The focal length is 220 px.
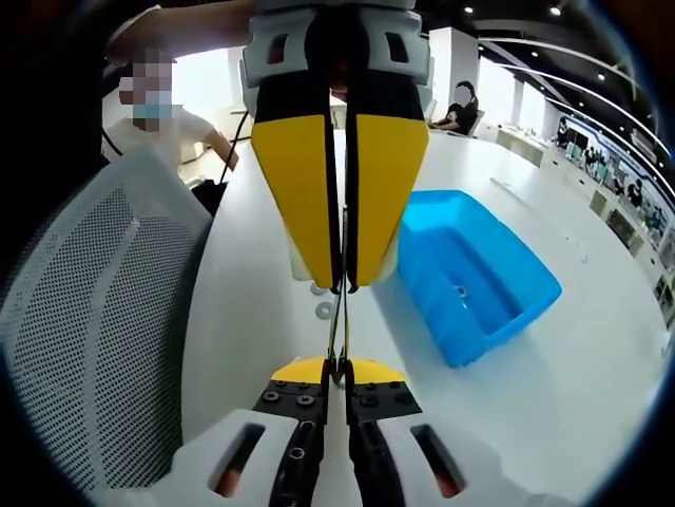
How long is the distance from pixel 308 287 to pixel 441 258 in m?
0.140

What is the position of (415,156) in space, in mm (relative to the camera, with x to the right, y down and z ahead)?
(23, -31, 61)

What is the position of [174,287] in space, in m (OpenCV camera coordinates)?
(-0.183, 0.033, 0.196)

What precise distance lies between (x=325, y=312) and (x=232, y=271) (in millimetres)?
107

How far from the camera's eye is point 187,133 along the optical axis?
589 mm

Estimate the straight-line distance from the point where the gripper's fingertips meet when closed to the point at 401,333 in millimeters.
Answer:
56

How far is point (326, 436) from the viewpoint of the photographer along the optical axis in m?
0.106

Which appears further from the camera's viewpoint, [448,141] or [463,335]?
[448,141]

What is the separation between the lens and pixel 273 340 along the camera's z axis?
0.157m

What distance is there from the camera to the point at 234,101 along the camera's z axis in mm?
2828

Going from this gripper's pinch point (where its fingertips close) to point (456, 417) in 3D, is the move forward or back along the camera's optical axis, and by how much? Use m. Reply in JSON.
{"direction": "back", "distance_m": 0.018}

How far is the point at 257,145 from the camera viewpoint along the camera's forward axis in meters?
0.057

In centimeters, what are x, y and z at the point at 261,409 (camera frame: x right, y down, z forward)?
(-2.8, 5.4, 6.3)

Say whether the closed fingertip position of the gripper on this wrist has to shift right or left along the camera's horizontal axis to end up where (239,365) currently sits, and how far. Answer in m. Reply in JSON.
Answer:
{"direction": "left", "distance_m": 0.078}

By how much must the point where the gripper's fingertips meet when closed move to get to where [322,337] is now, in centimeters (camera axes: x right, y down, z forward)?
(-1.8, -0.3, 3.4)

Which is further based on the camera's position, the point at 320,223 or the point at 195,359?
the point at 195,359

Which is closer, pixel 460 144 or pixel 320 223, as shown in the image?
pixel 320 223

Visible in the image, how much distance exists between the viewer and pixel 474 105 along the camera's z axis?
61.34 inches

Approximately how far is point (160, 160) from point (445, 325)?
361 mm

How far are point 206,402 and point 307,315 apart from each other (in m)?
0.109

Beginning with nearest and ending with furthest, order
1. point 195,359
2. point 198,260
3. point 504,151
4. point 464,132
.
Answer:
point 195,359
point 198,260
point 504,151
point 464,132

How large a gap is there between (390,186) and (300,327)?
136 mm

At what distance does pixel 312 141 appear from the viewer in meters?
0.057

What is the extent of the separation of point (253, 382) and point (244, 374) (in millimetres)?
10

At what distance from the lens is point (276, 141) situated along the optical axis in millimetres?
57

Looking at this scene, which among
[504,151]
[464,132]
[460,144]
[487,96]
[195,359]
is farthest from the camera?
[487,96]

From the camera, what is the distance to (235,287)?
0.194m
